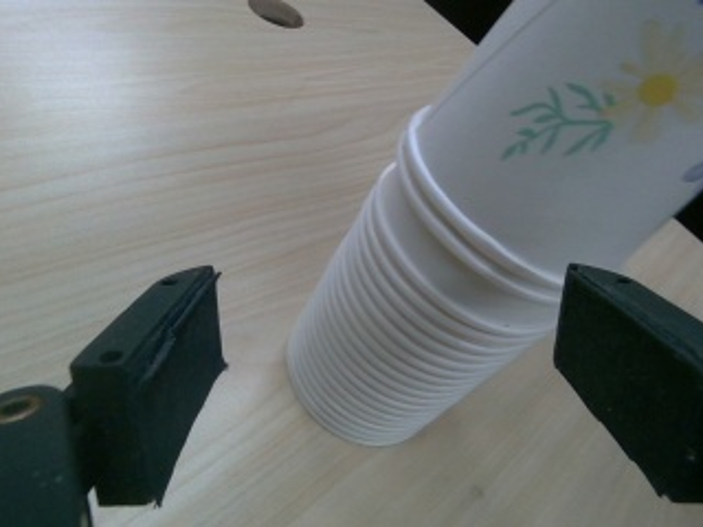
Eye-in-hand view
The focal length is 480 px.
1. Does the surface at (x=677, y=446) lie farther from the camera than the surface at (x=565, y=95)?
Nope.
2. Straight-line distance, the surface at (x=62, y=115) to the surface at (x=497, y=183)? Tell me briefly.
Approximately 0.231 metres.
3. What distance separates the surface at (x=605, y=385) from the camera? Tell me briefly.
Maybe 0.086 metres.
4. Which one is closer up, the surface at (x=141, y=387) or the surface at (x=286, y=372)? Answer in a sentence.
That's the surface at (x=141, y=387).
5. What's the distance from my viewpoint to the surface at (x=497, y=183)? Tell me briefly.
0.115 metres or so.
6. Checking: how far is the surface at (x=565, y=95) from the surface at (x=141, y=387)? Tell me briefly.
About 0.097 metres.
7. the depth at the surface at (x=62, y=115)? Tell me briefly.
Approximately 0.242 metres.
